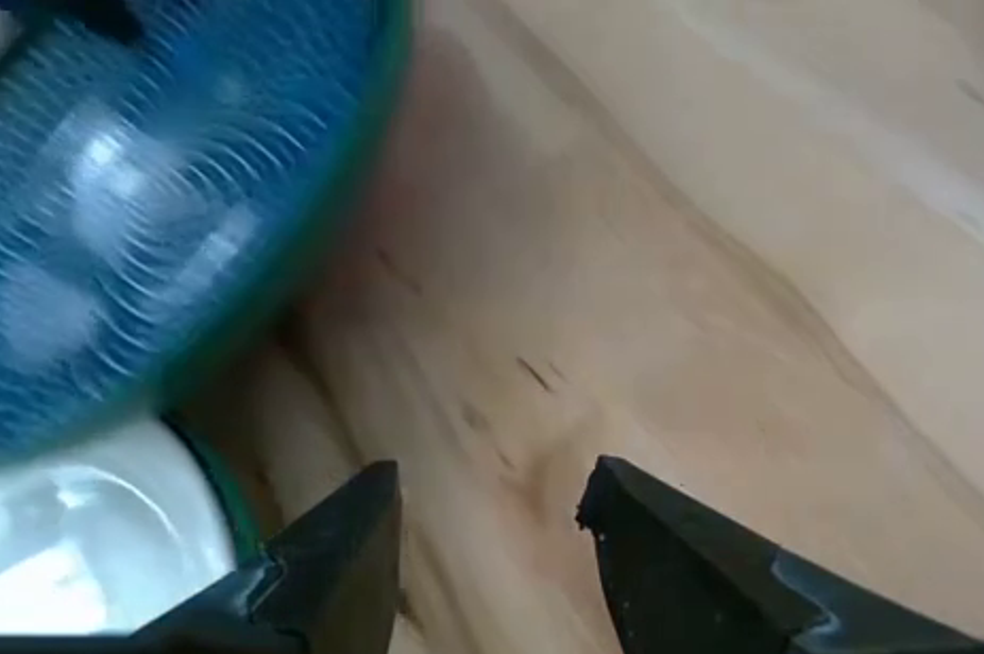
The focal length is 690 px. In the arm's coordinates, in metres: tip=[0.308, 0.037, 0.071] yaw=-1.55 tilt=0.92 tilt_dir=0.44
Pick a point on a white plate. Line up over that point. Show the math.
White plate: at (62, 544)
Spot straight below the gripper: (633, 568)
Gap right in the image ~ -0.200 m
Gap up in the image ~ 0.020 m
Image right, in the arm's axes = (cos(yaw), sin(yaw)) = (cos(-1.55), sin(-1.55)) = (0.021, -1.000)
Image up, in the arm's axes = (-sin(yaw), cos(yaw)) = (1.000, 0.021)
Move = gap right * image right + gap up * image up = -0.200 * (0.021, -1.000) + 0.020 * (1.000, 0.021) = (0.016, 0.200) m
Target = tip + move = (0.308, 0.037) + (0.016, 0.200) = (0.324, 0.237) m
Length of the move = sqrt(0.016**2 + 0.200**2) = 0.201 m
Lined up already (within 0.02 m)? 0.201 >= 0.02, so no
